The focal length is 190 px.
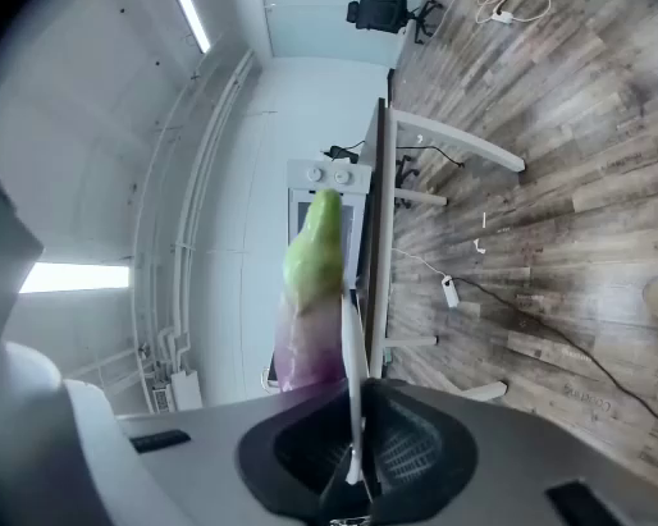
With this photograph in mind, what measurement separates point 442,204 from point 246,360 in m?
3.139

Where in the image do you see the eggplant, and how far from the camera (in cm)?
(311, 283), 10.4 cm

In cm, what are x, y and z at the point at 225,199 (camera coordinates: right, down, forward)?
(-156.9, -97.2, 279.1)

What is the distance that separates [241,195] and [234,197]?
10.5cm

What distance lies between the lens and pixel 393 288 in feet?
8.119

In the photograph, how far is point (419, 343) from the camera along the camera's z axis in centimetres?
129.9

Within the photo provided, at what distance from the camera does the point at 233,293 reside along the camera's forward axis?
8.859 feet

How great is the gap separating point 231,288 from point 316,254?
2.985 metres

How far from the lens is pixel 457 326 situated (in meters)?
1.052

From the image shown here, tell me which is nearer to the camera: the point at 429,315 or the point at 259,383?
the point at 429,315

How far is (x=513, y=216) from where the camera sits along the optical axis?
0.672 m

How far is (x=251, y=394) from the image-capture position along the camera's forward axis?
8.508 ft

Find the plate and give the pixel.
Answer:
(353, 342)

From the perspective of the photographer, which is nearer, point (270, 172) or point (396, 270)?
point (396, 270)

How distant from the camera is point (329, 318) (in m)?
0.103

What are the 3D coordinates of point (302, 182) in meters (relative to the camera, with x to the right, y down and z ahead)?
(-0.077, -0.226, 0.532)

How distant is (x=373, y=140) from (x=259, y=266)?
2.459m

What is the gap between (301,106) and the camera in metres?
2.876
